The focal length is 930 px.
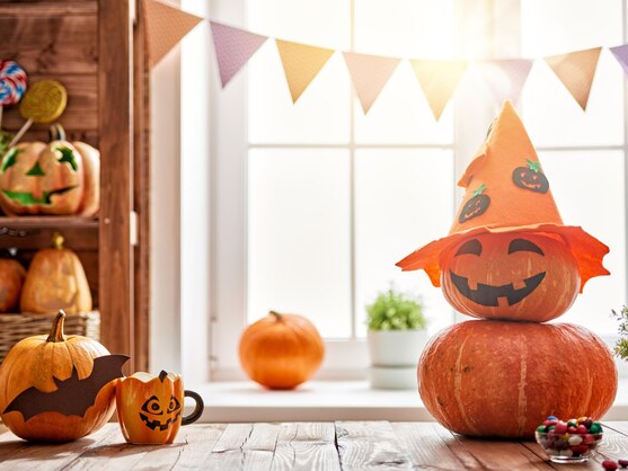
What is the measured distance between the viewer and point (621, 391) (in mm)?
2228

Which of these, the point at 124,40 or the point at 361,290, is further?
the point at 361,290

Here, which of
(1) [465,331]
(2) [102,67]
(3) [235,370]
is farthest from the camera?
(3) [235,370]

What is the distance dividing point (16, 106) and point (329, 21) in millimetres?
844

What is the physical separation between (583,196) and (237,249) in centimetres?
92

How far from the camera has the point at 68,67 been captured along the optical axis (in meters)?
2.25

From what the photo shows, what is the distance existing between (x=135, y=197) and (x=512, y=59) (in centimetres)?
94

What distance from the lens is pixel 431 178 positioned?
2.50 meters

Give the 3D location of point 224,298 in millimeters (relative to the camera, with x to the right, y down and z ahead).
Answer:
(-234, 164, 2445)

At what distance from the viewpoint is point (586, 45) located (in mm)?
2472

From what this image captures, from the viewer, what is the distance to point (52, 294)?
6.70 feet

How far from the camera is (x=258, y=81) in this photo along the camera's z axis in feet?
8.23

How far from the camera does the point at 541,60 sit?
7.58 ft

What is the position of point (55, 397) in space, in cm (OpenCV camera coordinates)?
(-37, 23, 135)

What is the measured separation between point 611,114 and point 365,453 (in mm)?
1532

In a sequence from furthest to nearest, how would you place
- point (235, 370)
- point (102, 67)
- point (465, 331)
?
1. point (235, 370)
2. point (102, 67)
3. point (465, 331)

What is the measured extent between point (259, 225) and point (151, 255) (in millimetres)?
427

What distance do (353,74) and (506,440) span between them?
3.41 feet

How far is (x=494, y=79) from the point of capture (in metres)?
2.23

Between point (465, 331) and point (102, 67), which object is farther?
point (102, 67)

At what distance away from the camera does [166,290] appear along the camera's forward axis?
2146 mm

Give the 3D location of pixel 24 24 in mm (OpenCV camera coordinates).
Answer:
(-697, -509, 2241)
